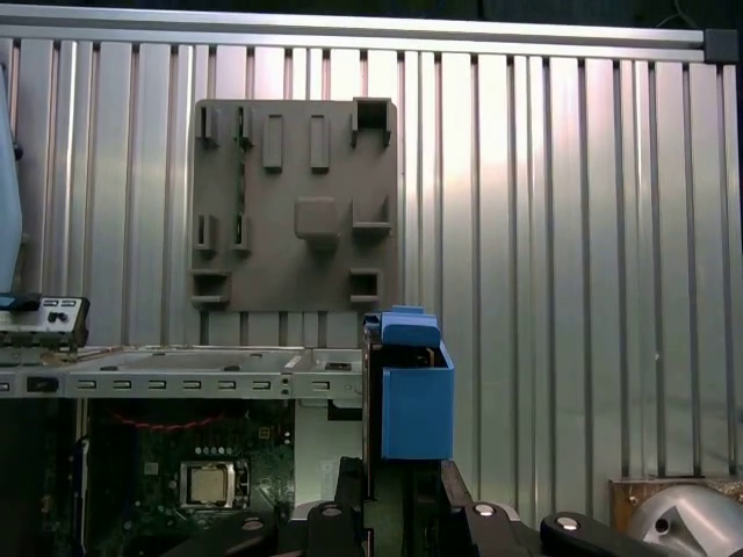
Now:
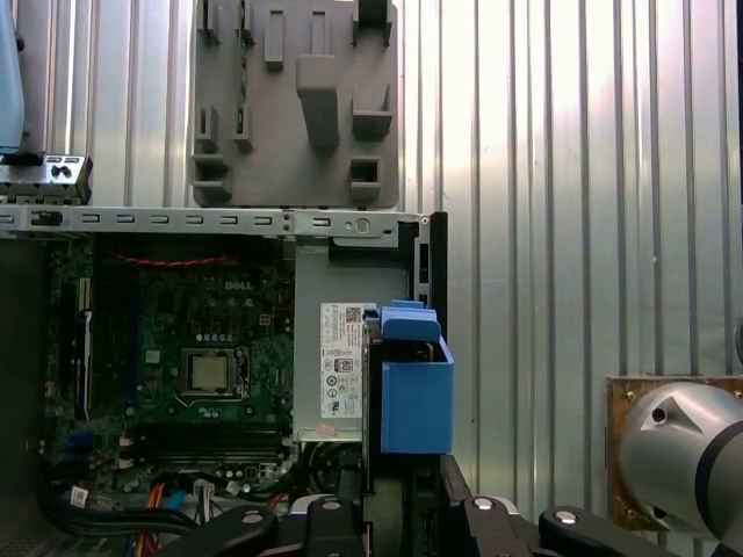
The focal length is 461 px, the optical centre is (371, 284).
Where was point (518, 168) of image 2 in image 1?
[519, 267]
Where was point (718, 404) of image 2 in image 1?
[722, 517]
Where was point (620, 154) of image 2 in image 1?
[622, 251]
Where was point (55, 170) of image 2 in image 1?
[51, 316]
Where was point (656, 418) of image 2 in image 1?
[659, 528]
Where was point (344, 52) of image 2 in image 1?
[343, 152]
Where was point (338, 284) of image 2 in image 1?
[338, 441]
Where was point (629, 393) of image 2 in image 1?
[632, 498]
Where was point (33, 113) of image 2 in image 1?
[31, 219]
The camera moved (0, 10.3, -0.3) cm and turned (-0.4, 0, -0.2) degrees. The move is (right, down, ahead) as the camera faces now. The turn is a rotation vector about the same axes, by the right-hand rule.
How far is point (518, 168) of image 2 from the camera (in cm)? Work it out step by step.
Match in image 1: (519, 267)
Lens distortion: small
With the camera's turn undone = (519, 267) rotated by (0.4, 0, 0.2) degrees = (519, 264)
Parallax in y = 264 − 168 = 96 px
Pixels from centre = 264 − 284 = -20 px
Depth = (focal length × move down − pixels from centre × move ahead) ÷ parallax = (461 × 10.3 − (-20) × (-0.3)) ÷ 96 = (4748.3 − 6) ÷ 96 = 4742.3 ÷ 96 = 49.4 cm
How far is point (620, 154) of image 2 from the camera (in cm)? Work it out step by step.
Match in image 1: (622, 251)
Lens distortion: small
With the camera's turn undone = (622, 251) rotated by (0.4, 0, 0.2) degrees = (622, 249)
Parallax in y = 249 − 154 = 95 px
Pixels from centre = 249 − 284 = -35 px
Depth = (focal length × move down − pixels from centre × move ahead) ÷ parallax = (461 × 10.3 − (-35) × (-0.3)) ÷ 95 = (4748.3 − 10.5) ÷ 95 = 4737.8 ÷ 95 = 49.9 cm
